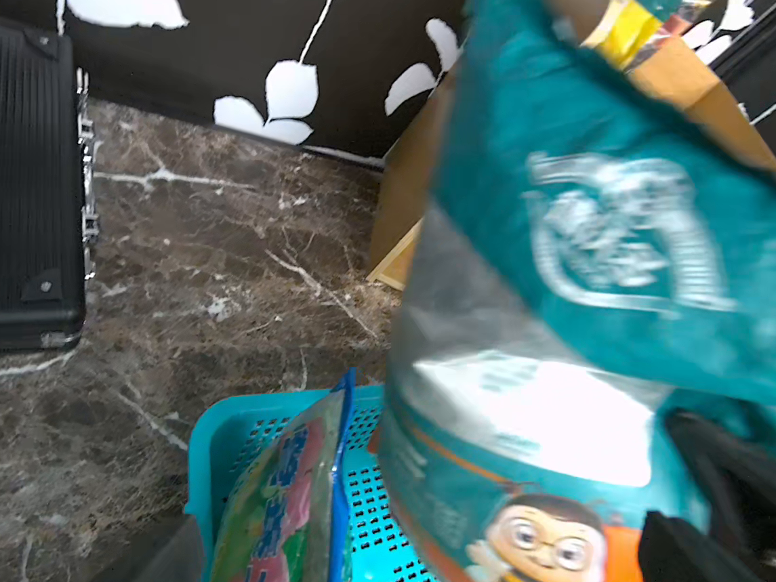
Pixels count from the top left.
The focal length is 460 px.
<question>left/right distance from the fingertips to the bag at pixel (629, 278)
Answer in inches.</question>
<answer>Right by 2.4 in.</answer>
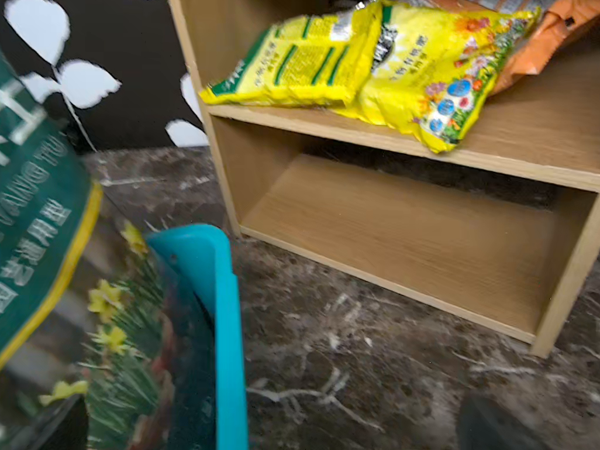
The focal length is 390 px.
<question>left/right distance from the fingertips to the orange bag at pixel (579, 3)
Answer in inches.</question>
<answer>Right by 7.5 in.</answer>
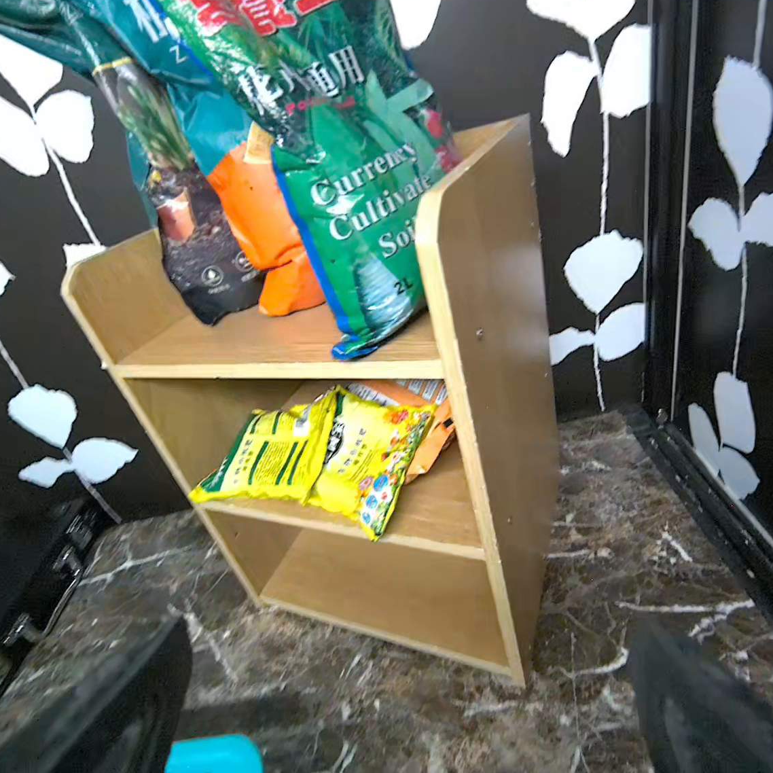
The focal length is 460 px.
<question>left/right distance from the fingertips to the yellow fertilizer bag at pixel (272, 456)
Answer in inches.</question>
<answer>Left by 4.9 in.</answer>
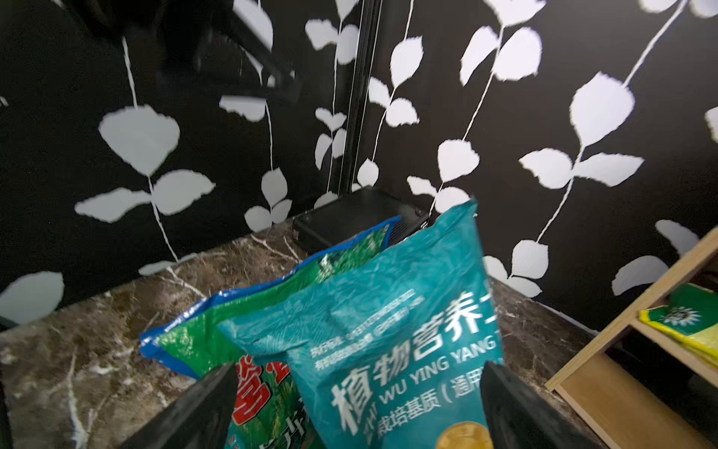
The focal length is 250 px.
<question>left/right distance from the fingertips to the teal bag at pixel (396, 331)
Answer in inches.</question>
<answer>Right by 0.9 in.</answer>
